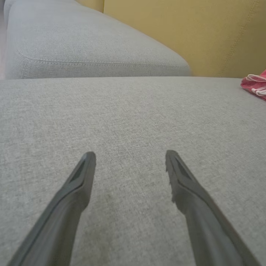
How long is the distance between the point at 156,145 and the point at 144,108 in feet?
0.212

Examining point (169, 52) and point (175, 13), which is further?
point (175, 13)

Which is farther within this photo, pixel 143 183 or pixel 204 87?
pixel 204 87

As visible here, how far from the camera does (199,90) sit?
30.2 cm

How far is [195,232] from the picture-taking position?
66 millimetres

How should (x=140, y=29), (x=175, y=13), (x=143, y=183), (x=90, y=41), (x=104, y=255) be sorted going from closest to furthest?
(x=104, y=255)
(x=143, y=183)
(x=90, y=41)
(x=175, y=13)
(x=140, y=29)

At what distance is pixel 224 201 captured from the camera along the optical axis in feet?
0.398

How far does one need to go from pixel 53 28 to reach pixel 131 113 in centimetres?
50.8

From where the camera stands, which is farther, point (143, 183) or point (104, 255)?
point (143, 183)

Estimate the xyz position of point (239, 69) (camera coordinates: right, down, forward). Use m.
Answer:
(0.370, -0.221, 0.636)

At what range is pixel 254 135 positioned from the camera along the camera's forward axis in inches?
8.02

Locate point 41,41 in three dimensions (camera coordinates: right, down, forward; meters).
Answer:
(-0.231, -0.231, 0.453)

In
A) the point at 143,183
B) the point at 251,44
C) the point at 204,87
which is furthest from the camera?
the point at 251,44

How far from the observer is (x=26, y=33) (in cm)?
50.4

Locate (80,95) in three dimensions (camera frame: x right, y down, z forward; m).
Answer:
(-0.061, -0.044, 0.211)

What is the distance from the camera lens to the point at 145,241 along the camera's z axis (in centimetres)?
9.1

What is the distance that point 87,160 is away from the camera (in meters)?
0.094

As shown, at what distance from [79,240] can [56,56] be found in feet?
1.459

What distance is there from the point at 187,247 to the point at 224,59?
670 millimetres

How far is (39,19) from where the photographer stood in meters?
0.617

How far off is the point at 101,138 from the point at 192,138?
0.087 m

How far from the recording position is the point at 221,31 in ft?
1.964

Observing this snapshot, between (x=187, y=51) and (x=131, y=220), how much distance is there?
2.444 feet
